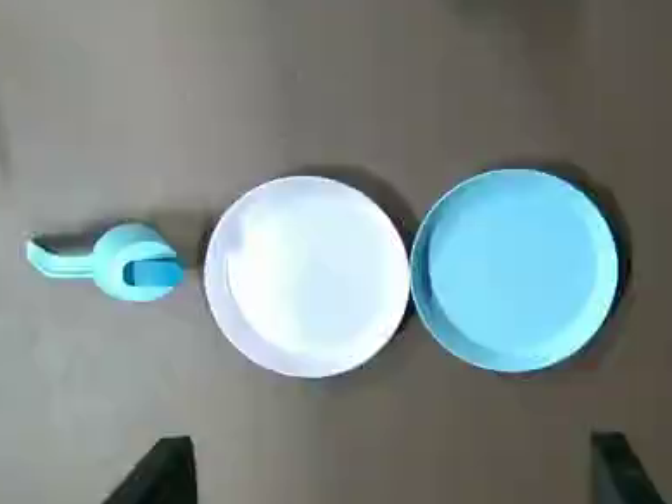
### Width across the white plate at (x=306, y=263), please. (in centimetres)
Best guess: 18.4 centimetres.

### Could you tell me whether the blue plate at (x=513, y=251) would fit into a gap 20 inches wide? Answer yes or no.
yes

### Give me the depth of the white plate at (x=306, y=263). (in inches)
24.0 inches.

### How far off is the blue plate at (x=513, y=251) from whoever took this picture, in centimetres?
Roughly 60.0 centimetres.

